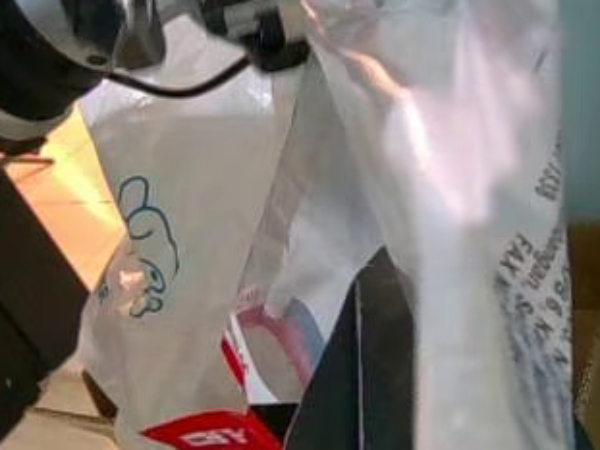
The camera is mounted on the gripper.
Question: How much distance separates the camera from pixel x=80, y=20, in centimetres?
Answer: 27.9 cm

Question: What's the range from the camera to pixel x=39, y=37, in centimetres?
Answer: 29.3 cm

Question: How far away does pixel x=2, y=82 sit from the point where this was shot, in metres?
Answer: 0.309 m

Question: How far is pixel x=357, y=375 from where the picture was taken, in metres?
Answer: 0.080 m

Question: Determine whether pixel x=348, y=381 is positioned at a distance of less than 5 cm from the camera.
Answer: No

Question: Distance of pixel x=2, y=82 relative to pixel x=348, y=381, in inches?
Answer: 10.6 in

